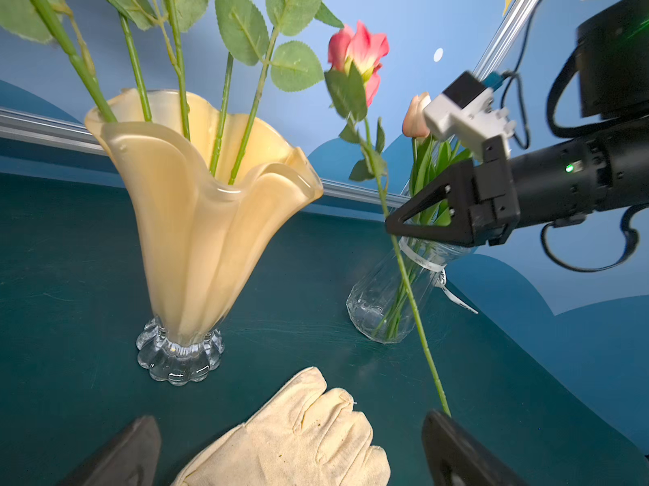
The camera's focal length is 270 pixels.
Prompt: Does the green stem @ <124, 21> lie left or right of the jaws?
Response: That's left.

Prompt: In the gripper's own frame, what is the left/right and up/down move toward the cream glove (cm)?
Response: Slide 1.1 centimetres right and 18.2 centimetres down.

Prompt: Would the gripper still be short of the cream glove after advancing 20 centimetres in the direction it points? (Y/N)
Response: N

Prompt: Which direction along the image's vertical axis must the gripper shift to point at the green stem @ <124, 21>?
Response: Up, in its own frame.

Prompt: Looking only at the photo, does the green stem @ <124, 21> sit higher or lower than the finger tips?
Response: The green stem @ <124, 21> is higher in the photo.

